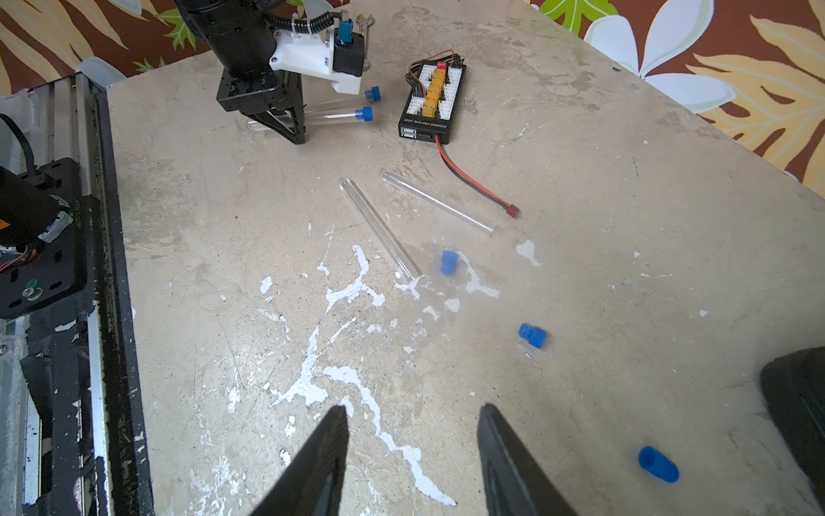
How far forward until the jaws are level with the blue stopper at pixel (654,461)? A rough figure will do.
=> The blue stopper at pixel (654,461) is 7 cm ahead.
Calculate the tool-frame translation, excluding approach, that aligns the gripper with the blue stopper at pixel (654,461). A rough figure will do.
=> To center the blue stopper at pixel (654,461) on the tool axis, the gripper moves 18 cm to the right and 13 cm down.
